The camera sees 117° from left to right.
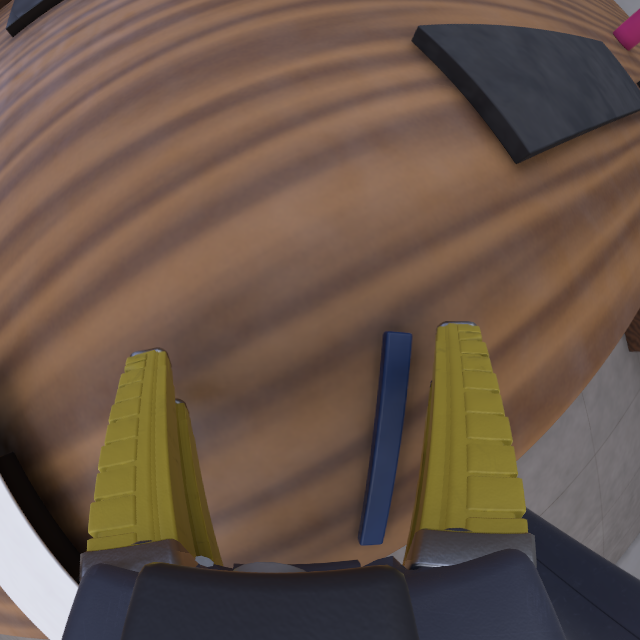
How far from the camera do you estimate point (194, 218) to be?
173mm

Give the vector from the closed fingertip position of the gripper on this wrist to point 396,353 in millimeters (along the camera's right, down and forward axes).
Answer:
(51, -7, 26)

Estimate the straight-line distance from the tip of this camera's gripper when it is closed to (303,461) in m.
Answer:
0.06

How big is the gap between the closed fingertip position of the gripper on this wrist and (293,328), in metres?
0.04

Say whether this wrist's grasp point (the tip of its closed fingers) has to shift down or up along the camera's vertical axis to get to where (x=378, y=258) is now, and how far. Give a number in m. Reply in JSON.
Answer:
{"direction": "up", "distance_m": 0.063}

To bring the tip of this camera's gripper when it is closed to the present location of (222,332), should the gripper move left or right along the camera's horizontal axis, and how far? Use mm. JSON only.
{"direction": "left", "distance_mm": 47}

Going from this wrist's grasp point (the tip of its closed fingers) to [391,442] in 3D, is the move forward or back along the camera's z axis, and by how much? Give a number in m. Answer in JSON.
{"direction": "forward", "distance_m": 0.024}

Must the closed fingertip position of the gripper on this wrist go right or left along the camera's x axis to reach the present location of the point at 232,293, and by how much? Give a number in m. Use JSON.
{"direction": "left", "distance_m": 0.042}

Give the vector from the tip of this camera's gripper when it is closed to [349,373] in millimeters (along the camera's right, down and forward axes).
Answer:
(25, 5, 33)

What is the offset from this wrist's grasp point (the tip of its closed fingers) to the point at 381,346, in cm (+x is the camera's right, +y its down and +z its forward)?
(4.4, -1.0, 3.6)

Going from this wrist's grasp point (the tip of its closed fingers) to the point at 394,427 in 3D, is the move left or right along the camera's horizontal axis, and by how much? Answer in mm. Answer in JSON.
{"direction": "right", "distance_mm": 50}

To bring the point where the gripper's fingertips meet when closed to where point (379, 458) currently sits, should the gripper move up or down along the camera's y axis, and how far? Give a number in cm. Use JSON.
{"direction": "down", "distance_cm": 5.4}

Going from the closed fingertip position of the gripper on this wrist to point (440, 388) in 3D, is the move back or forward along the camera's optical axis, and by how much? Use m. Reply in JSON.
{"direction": "back", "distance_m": 0.052}

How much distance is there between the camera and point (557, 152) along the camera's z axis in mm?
208

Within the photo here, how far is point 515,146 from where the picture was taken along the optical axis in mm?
187

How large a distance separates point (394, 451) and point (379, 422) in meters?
0.02

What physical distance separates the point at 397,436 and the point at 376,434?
13 mm

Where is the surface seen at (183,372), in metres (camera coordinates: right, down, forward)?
(-0.079, 0.030, 0.168)

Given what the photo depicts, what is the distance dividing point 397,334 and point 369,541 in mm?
134

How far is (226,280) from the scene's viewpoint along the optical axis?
173 millimetres
